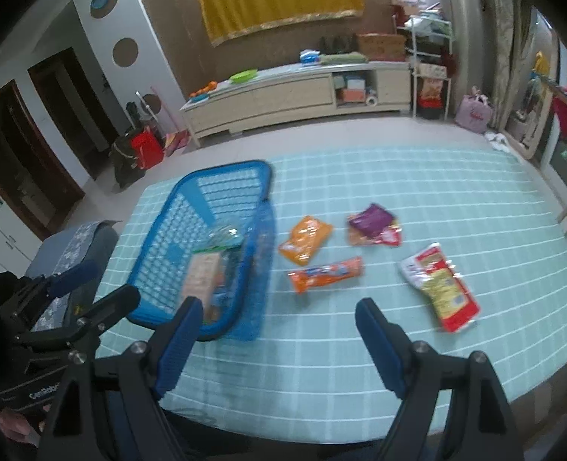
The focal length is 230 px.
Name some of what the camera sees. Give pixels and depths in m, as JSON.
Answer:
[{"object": "purple packet", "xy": [371, 219], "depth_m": 0.355}, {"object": "orange tube-shaped pack", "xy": [326, 274], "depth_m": 0.302}, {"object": "checked tabletop", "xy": [390, 178], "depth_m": 0.424}, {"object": "orange pouch", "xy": [305, 240], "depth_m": 0.367}, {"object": "red-and-yellow bag", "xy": [441, 287], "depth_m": 0.265}]

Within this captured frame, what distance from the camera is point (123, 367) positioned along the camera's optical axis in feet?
0.176

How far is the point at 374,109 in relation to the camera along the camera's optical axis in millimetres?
1381

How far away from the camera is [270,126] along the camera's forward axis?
5.170 ft

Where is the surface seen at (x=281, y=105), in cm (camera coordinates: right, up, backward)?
(-1.1, 85.3, -141.9)

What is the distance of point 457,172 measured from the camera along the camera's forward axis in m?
0.393

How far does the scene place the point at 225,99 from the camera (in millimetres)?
1368

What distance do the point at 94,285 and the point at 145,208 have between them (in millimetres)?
343

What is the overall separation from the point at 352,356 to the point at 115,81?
2.452 meters

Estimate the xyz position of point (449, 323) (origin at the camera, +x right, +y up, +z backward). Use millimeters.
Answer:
(221, -120, -230)

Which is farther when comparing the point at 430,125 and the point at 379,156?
the point at 430,125

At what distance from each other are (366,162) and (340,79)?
1.205 m

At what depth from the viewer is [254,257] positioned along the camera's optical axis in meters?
0.235

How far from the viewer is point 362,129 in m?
1.322

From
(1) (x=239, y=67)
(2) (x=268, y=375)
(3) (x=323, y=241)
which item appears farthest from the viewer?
(1) (x=239, y=67)

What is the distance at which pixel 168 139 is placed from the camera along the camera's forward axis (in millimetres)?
1772

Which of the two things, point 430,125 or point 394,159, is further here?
point 430,125

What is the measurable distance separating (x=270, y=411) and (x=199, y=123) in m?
1.758
